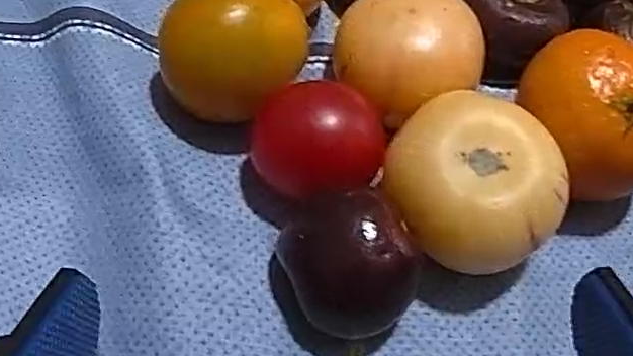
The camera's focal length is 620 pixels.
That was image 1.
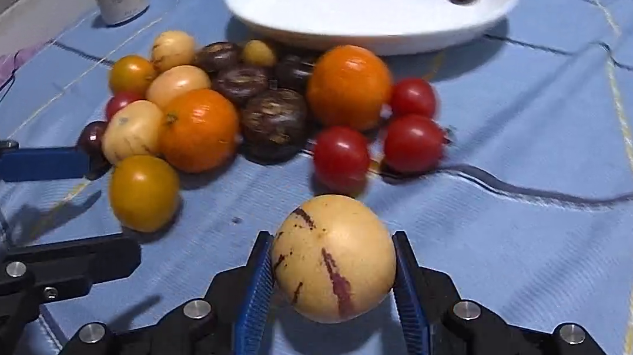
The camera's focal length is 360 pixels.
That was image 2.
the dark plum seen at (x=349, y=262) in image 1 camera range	12.4 centimetres
